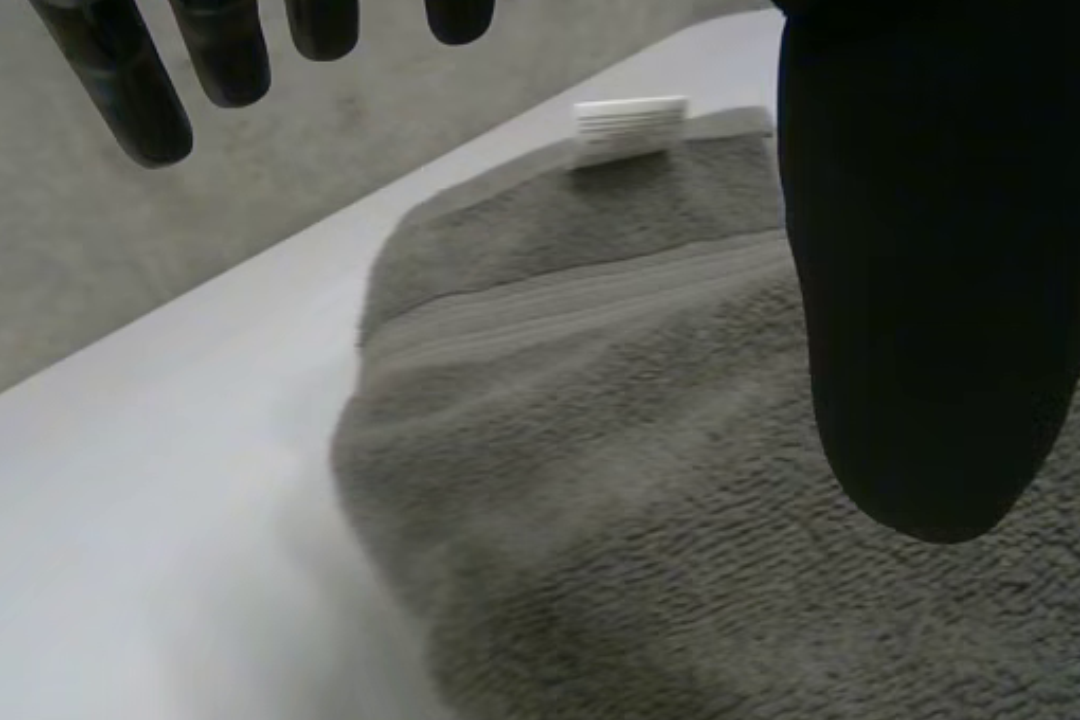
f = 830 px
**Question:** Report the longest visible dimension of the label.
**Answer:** roughly 46 mm

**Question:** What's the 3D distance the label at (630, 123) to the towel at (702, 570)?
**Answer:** roughly 203 mm

